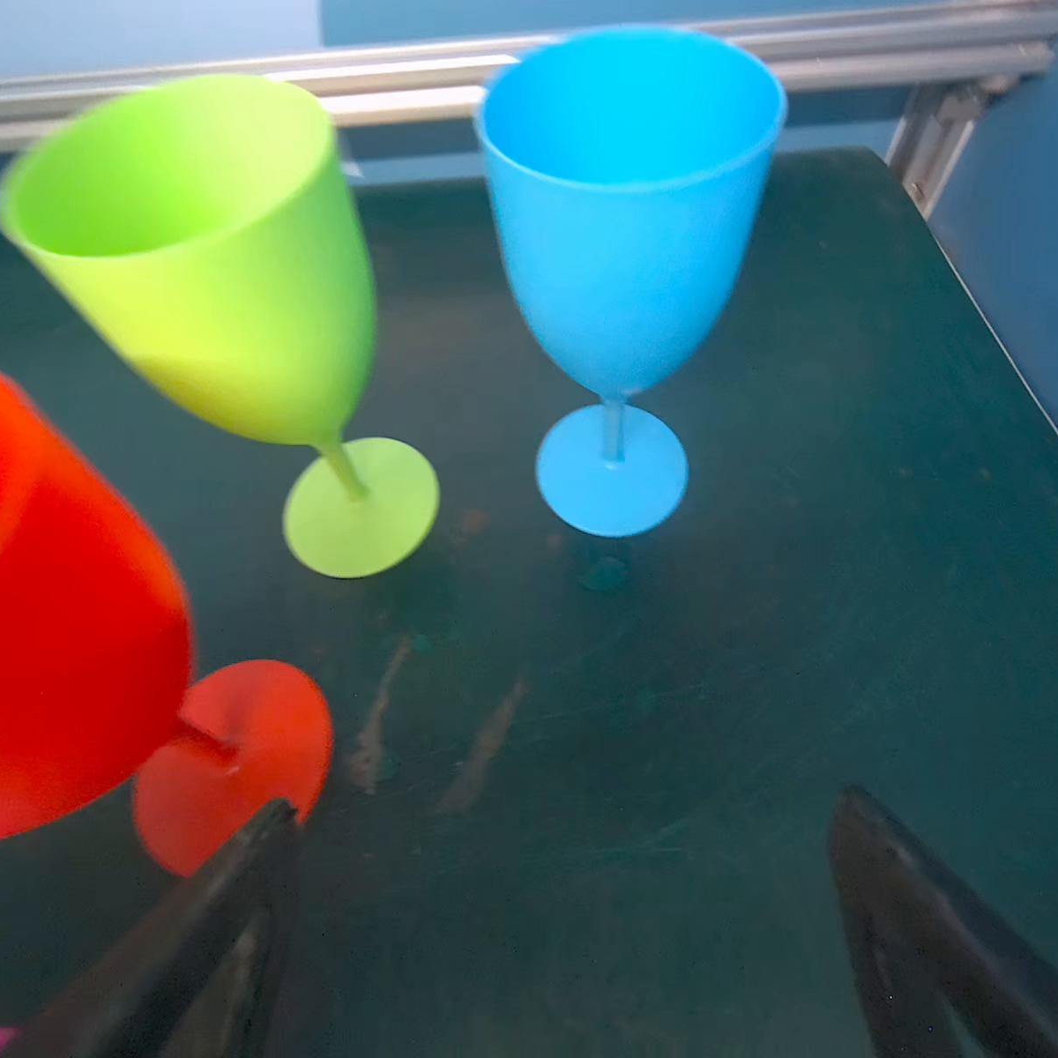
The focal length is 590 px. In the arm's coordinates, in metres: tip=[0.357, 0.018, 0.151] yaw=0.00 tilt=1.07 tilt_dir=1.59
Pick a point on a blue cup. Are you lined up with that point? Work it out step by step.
Blue cup: at (627, 130)
Spot straight below the gripper: (562, 880)
Offset right in the image ≈ 0.028 m
Offset up in the image ≈ 0.199 m
Image right, in the arm's axes = (cos(yaw), sin(yaw)) = (cos(0.00), sin(0.00)) = (1.000, 0.000)
Image up, in the arm's axes = (-sin(yaw), cos(yaw)) = (0.000, 1.000)
Move = offset right × image right + offset up × image up = 0.028 × (1.000, 0.000) + 0.199 × (0.000, 1.000) = (0.028, 0.199) m
New position = tip + move = (0.357, 0.018) + (0.028, 0.199) = (0.385, 0.217) m
Length of the move = √(0.028² + 0.199²) = 0.201 m
Lined up (within 0.02 m)? 0.201 ≥ 0.02, so no
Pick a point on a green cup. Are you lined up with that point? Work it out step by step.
Green cup: at (180, 207)
Spot straight below the gripper: (562, 880)
Offset right in the image ≈ -0.121 m
Offset up in the image ≈ 0.170 m
Image right, in the arm's axes = (cos(yaw), sin(yaw)) = (cos(0.00), sin(0.00)) = (1.000, 0.000)
Image up, in the arm's axes = (-sin(yaw), cos(yaw)) = (0.000, 1.000)
Move = offset right × image right + offset up × image up = -0.121 × (1.000, 0.000) + 0.170 × (0.000, 1.000) = (-0.121, 0.170) m
New position = tip + move = (0.357, 0.018) + (-0.121, 0.170) = (0.236, 0.188) m
Length of the move = √((-0.121)² + 0.170²) = 0.209 m
Lined up (within 0.02 m)? 0.209 ≥ 0.02, so no
